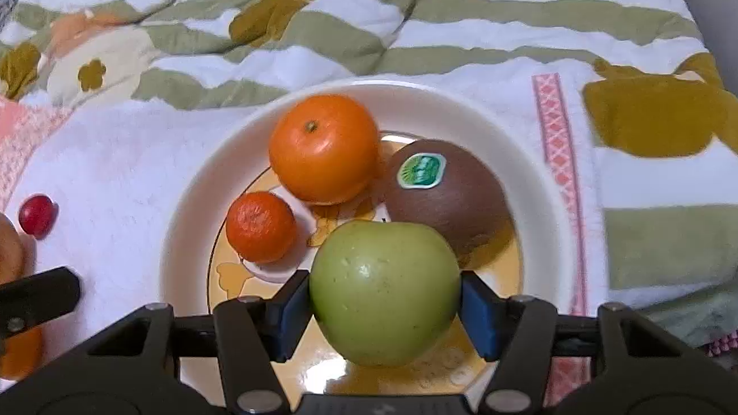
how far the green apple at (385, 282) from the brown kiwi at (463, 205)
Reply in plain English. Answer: In the real scene, the green apple at (385, 282) and the brown kiwi at (463, 205) are separated by 0.071 meters, point to point.
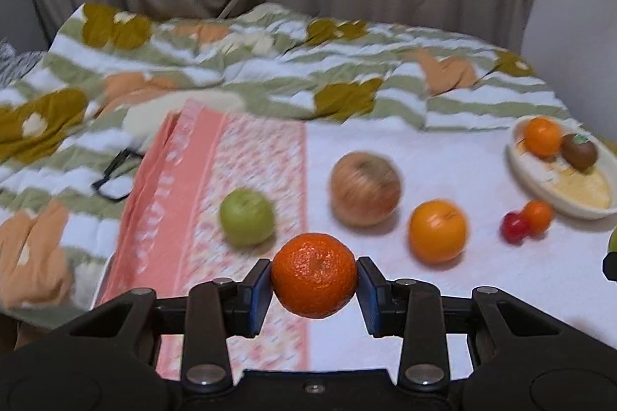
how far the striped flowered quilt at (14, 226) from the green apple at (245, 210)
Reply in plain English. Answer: In the real scene, the striped flowered quilt at (14, 226) and the green apple at (245, 210) are separated by 0.601 meters, point to point.
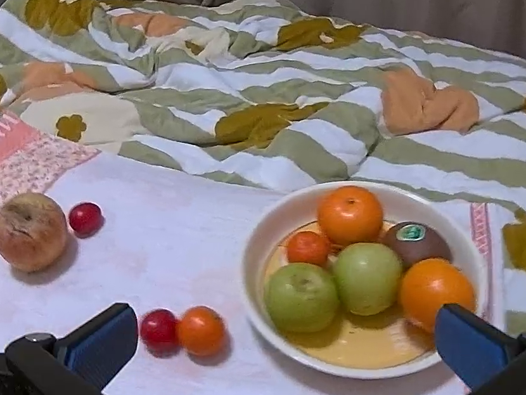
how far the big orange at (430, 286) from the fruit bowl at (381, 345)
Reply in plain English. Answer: In the real scene, the big orange at (430, 286) and the fruit bowl at (381, 345) are separated by 0.063 meters, point to point.
